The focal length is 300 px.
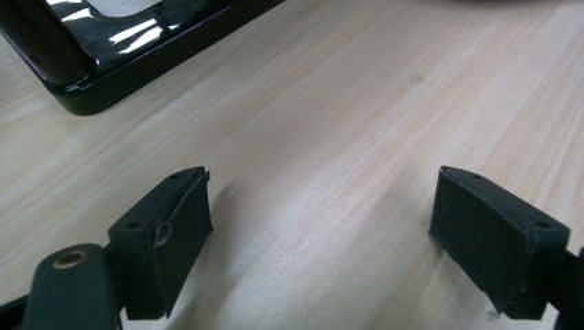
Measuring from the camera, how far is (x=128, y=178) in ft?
0.365

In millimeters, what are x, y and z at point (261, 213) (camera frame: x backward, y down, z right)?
(-105, 17, -11)

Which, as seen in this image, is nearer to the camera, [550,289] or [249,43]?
[550,289]

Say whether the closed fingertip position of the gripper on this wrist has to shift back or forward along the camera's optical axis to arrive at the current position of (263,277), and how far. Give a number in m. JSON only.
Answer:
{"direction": "back", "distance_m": 0.018}

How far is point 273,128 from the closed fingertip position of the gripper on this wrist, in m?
0.030

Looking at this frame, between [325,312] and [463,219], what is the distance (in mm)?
48

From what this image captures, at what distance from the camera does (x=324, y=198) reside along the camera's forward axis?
0.108 metres

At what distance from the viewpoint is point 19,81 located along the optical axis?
5.27 inches

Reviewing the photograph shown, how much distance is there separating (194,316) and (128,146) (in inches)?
2.75

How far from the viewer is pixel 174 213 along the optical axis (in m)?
0.069

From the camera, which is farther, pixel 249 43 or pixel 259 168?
pixel 249 43

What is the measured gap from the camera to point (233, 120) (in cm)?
12.4

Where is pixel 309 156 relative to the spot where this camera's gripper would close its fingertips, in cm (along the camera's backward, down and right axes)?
(-0.3, -1.1, -0.3)

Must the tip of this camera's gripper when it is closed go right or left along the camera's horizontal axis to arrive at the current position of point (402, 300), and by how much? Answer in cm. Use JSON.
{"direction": "right", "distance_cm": 2.5}

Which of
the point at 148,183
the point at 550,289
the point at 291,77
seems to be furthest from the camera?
the point at 291,77

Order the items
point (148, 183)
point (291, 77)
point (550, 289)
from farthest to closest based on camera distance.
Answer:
point (291, 77), point (148, 183), point (550, 289)

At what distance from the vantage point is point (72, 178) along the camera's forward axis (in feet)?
0.364

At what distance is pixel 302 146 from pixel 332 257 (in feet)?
0.144

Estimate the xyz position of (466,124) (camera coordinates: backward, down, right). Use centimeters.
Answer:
(-12.4, -1.7, 7.3)

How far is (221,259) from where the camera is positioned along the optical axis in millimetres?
98

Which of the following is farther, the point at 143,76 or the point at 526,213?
the point at 143,76

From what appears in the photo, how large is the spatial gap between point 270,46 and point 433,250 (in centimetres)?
11.4

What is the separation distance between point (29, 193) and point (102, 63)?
56mm

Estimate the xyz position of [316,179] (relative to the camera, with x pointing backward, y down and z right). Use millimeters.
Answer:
(-112, 5, 9)

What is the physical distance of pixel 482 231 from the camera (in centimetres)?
6.8

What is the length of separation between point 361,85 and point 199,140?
2.93 inches

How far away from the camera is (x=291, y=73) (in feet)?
0.450
